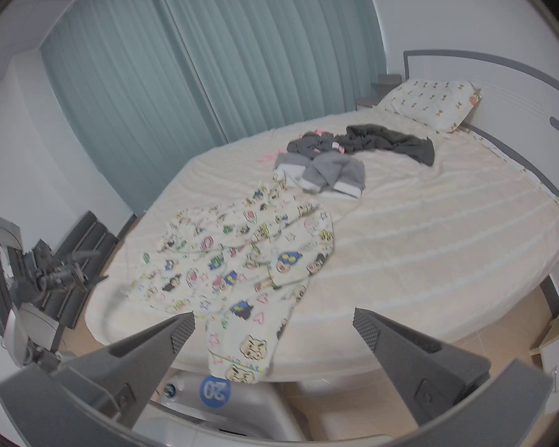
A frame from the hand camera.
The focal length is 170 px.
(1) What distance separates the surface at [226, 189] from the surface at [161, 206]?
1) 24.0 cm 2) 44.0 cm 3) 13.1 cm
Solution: 2)
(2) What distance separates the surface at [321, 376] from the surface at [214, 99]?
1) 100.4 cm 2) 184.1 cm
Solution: 2)
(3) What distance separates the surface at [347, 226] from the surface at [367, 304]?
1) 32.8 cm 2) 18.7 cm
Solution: 2)
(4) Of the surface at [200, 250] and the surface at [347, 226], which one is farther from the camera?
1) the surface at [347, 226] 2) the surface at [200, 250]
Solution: 2)
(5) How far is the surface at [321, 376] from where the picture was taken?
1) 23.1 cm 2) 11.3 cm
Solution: 1)
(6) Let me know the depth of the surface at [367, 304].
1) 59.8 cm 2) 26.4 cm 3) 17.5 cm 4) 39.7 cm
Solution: 2)
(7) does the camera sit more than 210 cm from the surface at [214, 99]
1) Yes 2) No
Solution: 2)
